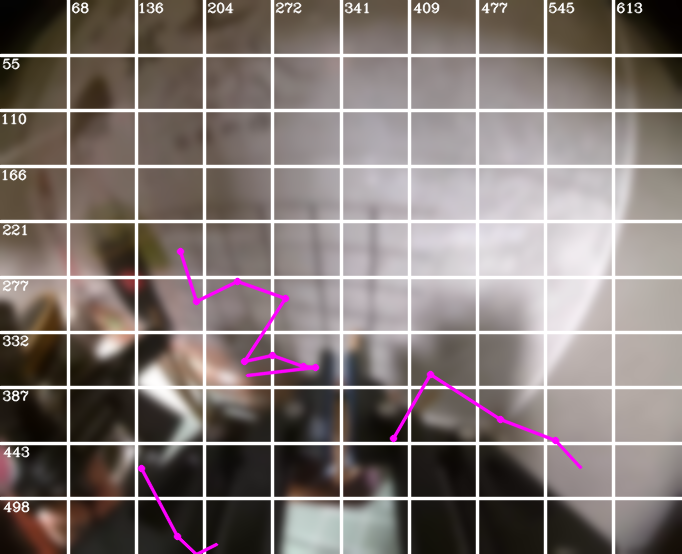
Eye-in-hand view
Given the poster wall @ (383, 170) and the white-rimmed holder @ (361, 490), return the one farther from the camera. the white-rimmed holder
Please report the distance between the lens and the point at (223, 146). 15.4 centimetres
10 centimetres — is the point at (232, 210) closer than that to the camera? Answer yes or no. no
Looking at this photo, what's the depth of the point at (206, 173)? 17.1 centimetres
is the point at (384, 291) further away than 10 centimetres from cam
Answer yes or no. yes
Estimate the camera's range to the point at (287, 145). 14.6 centimetres
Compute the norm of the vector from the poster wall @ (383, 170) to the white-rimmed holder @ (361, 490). 26.0 centimetres
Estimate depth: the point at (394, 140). 13.0 centimetres
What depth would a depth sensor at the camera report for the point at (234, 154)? 15.7 centimetres
